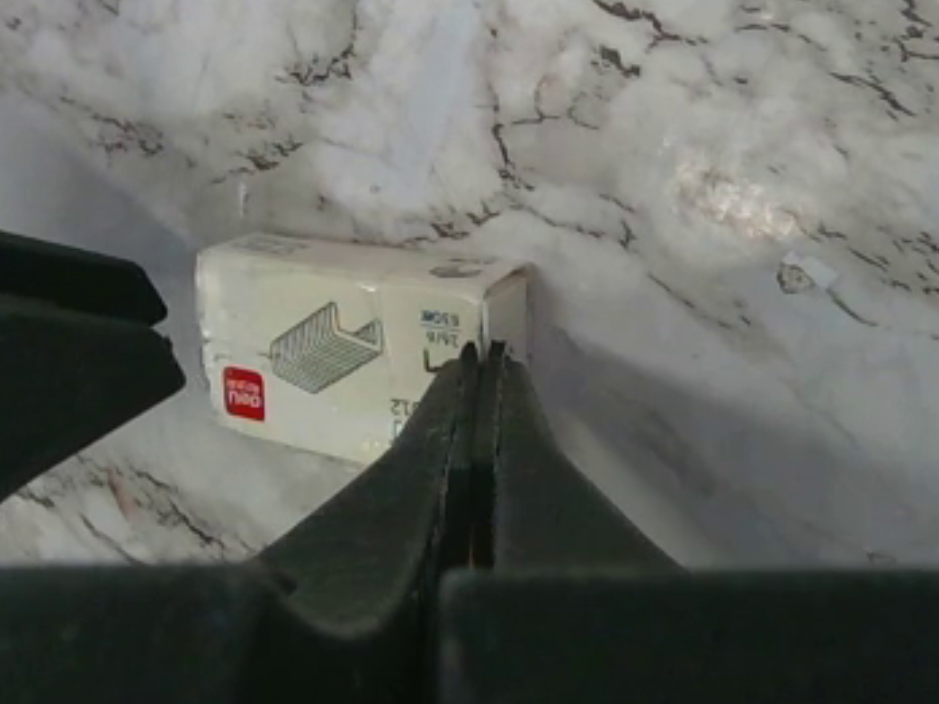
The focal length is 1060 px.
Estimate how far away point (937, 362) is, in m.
0.128
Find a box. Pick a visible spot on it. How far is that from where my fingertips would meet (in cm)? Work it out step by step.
Where the fingertips would meet: pixel (487, 391), depth ≈ 14.9 cm
Box: pixel (330, 354), depth ≈ 16.3 cm
Ahead = object depth - fingertip depth = 16.3 - 14.9 = 1.4 cm
Right of the fingertips ≈ -2.5 cm
Down from the fingertips ≈ -0.4 cm
Distance = √(ahead² + right² + down²) = √(1.4² + (-2.5)² + (-0.4)²) = 2.9 cm
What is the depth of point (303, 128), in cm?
17.8
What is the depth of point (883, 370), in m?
0.132
